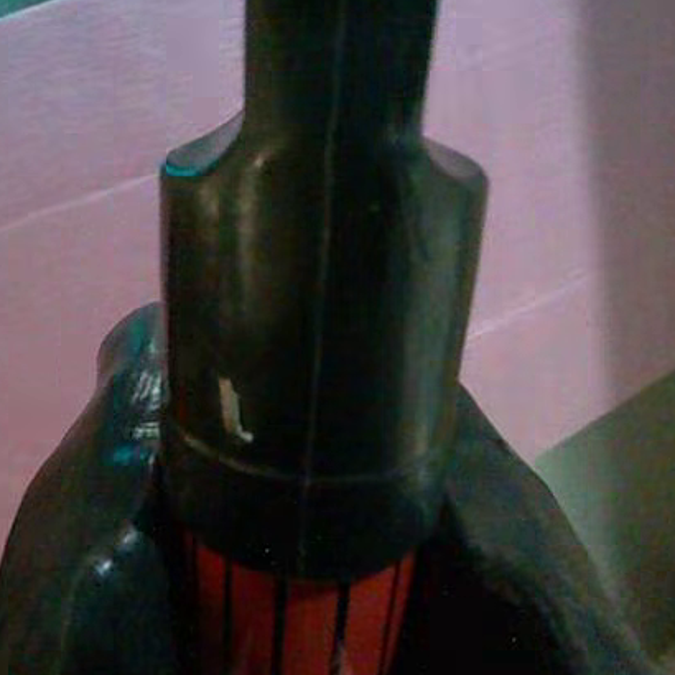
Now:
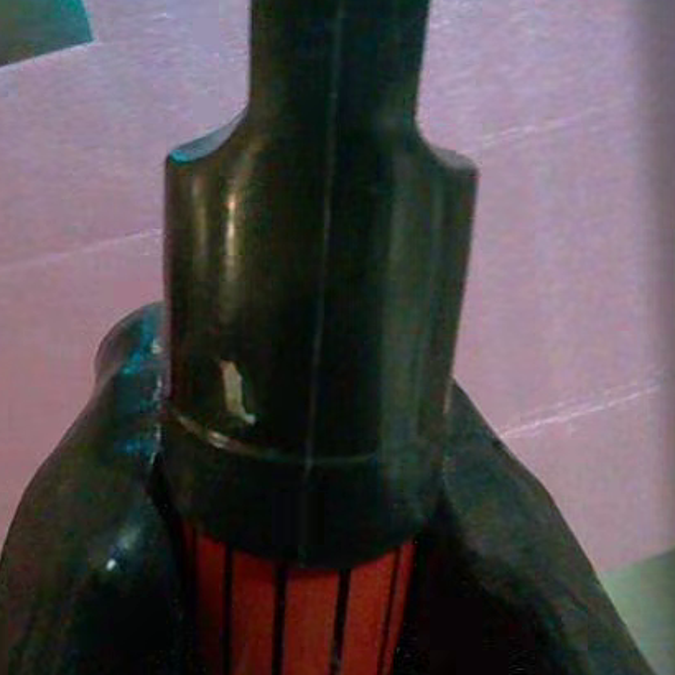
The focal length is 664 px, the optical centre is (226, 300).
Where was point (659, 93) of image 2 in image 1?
[588, 14]
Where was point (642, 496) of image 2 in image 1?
[587, 369]
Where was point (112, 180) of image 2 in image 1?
[147, 114]
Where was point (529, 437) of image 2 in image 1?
[503, 326]
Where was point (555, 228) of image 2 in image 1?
[516, 137]
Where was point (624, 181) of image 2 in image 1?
[565, 93]
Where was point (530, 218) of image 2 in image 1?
[497, 129]
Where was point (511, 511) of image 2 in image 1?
on the gripper
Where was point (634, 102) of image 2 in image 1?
[570, 24]
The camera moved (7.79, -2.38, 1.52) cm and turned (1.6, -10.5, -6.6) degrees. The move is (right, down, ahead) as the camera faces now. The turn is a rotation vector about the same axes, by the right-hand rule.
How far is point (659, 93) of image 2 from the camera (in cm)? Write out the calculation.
Match in image 1: (588, 14)
Lens distortion: small
Without the rotation = (588, 14) rotated by (-1.6, 10.5, 6.6) degrees = (795, 55)
Shift in x = 795 − 659 = 136 px
Pixels from centre = 795 − 226 = 569 px
Depth = (focal length × move right − pixels from centre × move ahead) ÷ shift = (664 × 7.79 − 569 × 1.52) ÷ 136 = (5172.56 − 864.88) ÷ 136 = 4307.68 ÷ 136 = 31.7 cm
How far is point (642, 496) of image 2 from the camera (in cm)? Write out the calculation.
Match in image 1: (587, 369)
Lens distortion: small
Without the rotation = (587, 369) rotated by (-1.6, 10.5, 6.6) degrees = (753, 452)
Shift in x = 753 − 642 = 111 px
Pixels from centre = 753 − 226 = 527 px
Depth = (focal length × move right − pixels from centre × move ahead) ÷ shift = (664 × 7.79 − 527 × 1.52) ÷ 111 = (5172.56 − 801.04) ÷ 111 = 4371.52 ÷ 111 = 39.4 cm
